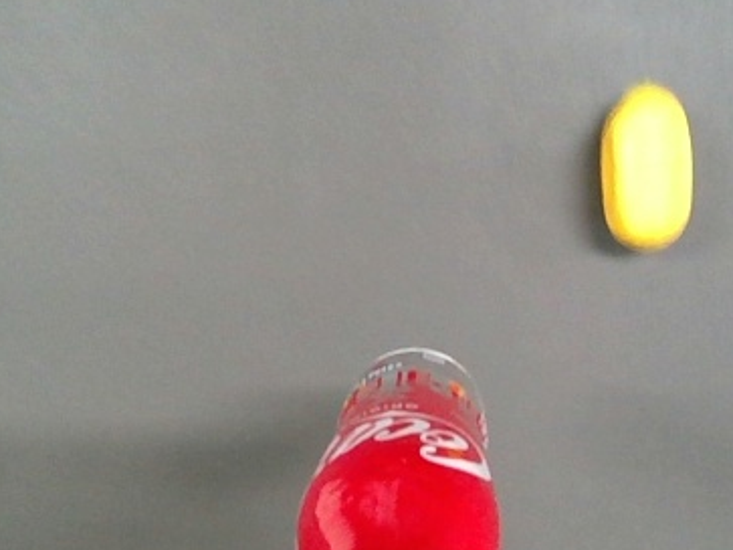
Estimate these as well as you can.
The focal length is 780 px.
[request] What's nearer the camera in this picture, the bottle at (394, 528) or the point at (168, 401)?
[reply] The bottle at (394, 528)
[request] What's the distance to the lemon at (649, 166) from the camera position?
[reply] 0.417 m
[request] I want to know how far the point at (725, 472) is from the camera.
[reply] 0.478 m
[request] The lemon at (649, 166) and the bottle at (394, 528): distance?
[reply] 0.323 m
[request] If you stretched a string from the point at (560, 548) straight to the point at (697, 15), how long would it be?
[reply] 0.339 m
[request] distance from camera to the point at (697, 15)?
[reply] 0.452 m
